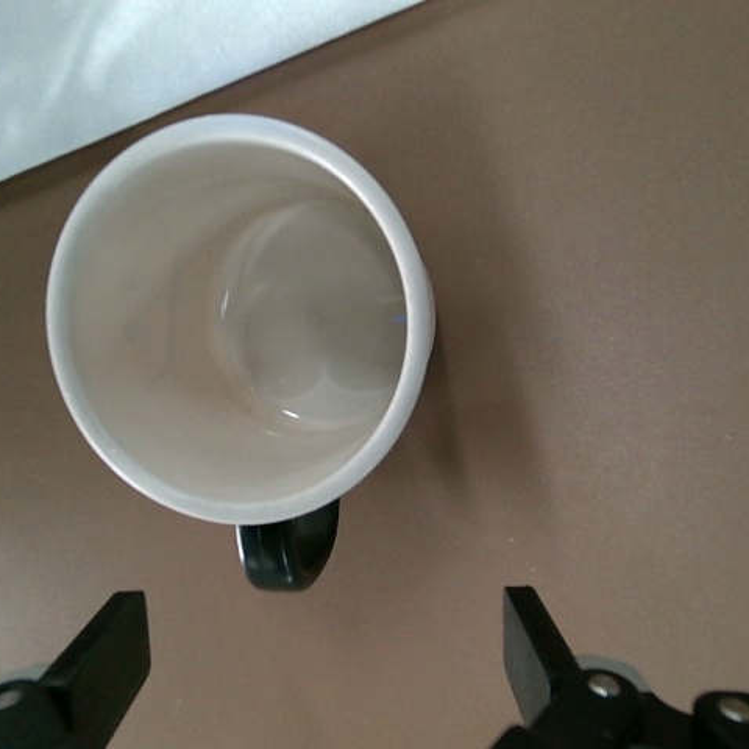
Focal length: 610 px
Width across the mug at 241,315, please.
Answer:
9.7cm
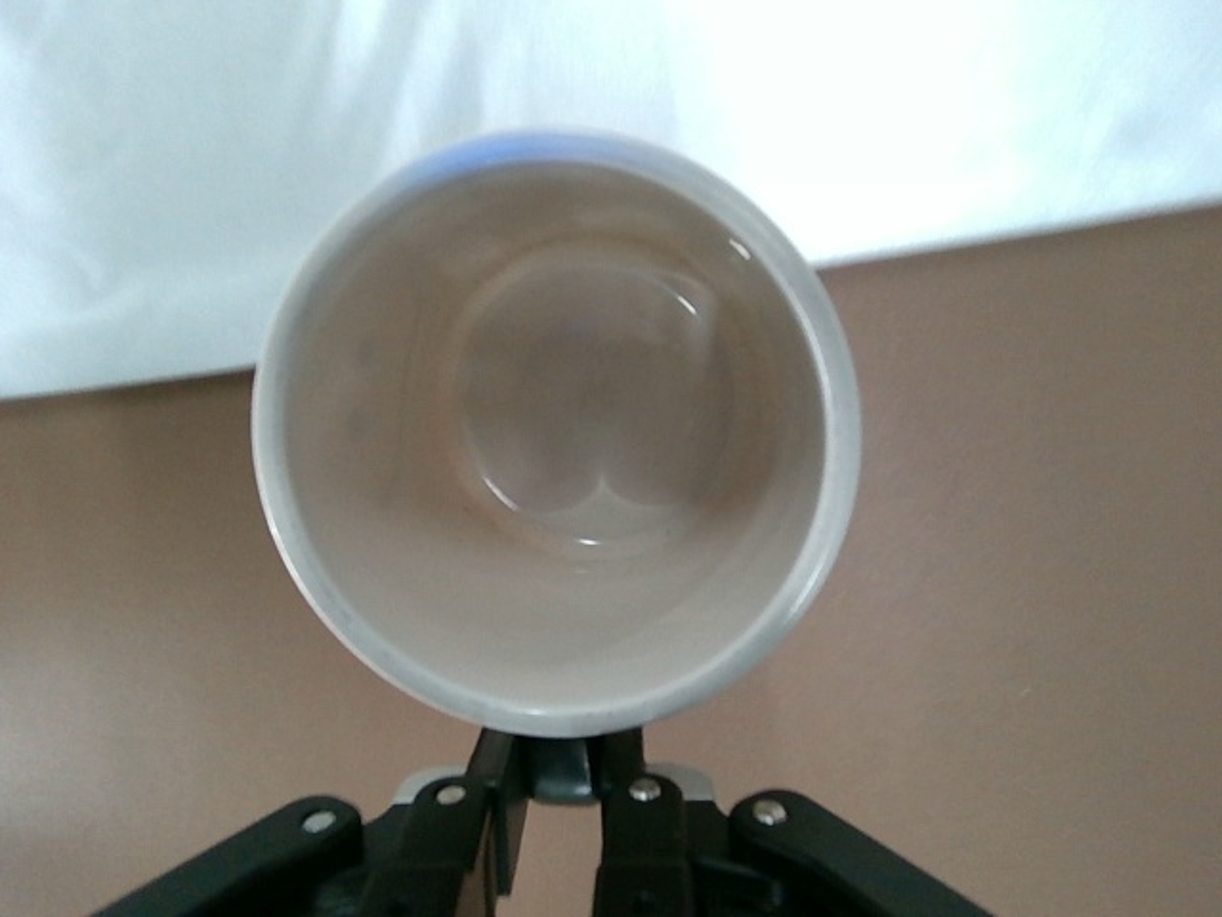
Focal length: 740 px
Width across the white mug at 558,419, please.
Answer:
10.0cm
